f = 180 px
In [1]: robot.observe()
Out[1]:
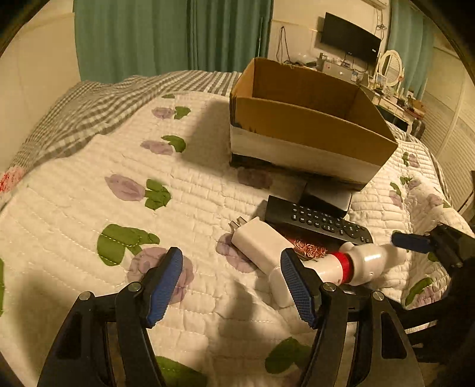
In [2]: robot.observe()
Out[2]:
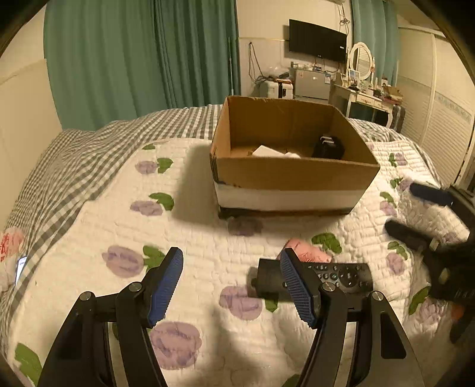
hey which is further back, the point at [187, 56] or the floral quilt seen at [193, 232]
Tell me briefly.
The point at [187, 56] is further away.
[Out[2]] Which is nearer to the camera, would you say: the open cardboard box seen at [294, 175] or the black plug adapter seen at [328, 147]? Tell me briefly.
the open cardboard box
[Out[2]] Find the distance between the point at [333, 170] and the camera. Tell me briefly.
The depth is 18.9 centimetres.
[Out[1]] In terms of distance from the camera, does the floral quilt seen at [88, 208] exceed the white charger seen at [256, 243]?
No.
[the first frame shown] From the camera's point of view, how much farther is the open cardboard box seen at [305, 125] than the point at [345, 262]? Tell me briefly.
Something like 3.2 centimetres.
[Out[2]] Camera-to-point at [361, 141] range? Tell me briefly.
Somewhere near 22.3 centimetres.
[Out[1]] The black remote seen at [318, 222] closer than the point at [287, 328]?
No.
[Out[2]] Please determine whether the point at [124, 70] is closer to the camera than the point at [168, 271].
No.
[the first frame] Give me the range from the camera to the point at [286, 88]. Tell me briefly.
Approximately 30.1 centimetres.
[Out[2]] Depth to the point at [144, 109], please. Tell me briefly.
132.7 centimetres, roughly.
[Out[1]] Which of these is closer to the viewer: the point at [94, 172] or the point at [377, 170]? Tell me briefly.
Pretty sure it's the point at [94, 172].
